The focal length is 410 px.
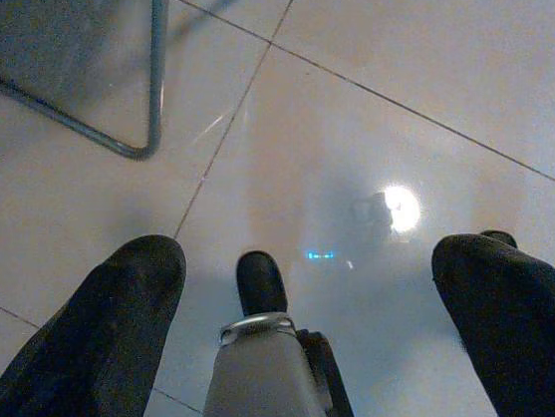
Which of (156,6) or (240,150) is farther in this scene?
(240,150)

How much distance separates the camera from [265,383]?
225mm

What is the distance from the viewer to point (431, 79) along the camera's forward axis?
596mm

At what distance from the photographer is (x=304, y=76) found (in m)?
0.61

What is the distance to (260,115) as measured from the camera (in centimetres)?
61.3

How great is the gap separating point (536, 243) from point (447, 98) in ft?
0.84

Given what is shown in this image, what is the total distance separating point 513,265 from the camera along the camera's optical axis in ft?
0.24

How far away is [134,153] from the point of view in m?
0.61

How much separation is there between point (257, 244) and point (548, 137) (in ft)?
1.50

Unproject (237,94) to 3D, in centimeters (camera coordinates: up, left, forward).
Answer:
(17.1, 6.0, 61.3)

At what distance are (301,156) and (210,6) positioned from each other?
265mm

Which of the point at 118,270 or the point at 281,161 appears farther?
the point at 281,161

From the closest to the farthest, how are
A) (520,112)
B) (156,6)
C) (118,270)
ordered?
(118,270) < (156,6) < (520,112)

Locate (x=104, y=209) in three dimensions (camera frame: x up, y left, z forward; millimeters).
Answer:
(-2, 263, 618)

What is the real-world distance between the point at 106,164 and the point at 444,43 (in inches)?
21.03

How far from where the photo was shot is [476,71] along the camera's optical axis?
1.945 ft

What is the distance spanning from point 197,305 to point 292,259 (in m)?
0.16

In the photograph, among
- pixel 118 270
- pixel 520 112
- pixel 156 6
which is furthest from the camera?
pixel 520 112

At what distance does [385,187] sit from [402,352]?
0.25 meters

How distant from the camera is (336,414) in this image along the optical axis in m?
0.25

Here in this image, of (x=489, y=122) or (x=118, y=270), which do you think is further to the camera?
(x=489, y=122)

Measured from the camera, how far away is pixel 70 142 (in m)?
0.60

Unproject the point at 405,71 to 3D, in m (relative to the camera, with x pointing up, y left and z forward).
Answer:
(0.202, -0.188, 0.598)
